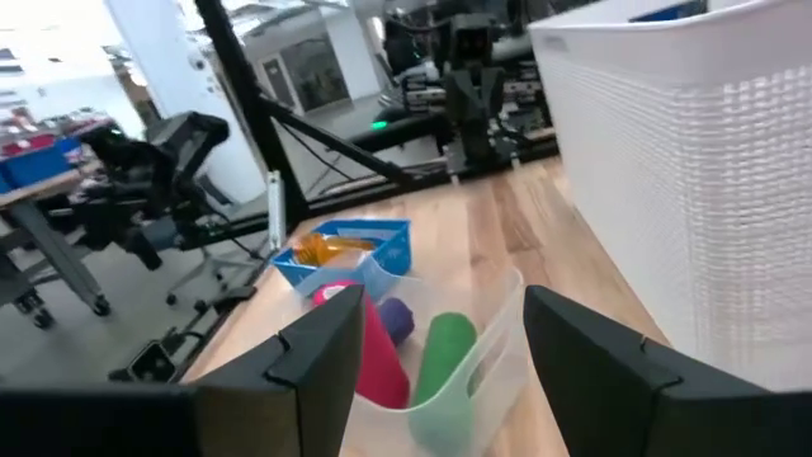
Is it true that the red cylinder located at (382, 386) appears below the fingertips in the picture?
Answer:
Yes.
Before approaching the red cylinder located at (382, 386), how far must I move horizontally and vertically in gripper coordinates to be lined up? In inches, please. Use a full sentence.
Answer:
In the gripper frame, pointing the fingers straight at the red cylinder located at (382, 386) calls for a shift of 1.1 in to the left and 5.7 in down.
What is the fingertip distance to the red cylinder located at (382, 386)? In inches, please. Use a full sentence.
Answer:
The red cylinder located at (382, 386) is located 7.8 in from the end effector's fingertips.
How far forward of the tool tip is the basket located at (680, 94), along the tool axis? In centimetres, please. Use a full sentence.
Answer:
Moving straight along its axis, the tool tip reaches the level of the basket located at (680, 94) after 8.5 cm.
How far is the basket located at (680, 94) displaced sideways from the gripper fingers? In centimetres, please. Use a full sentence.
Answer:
Lining my fingers up with the basket located at (680, 94) takes a sideways move of 10.4 cm to the right.
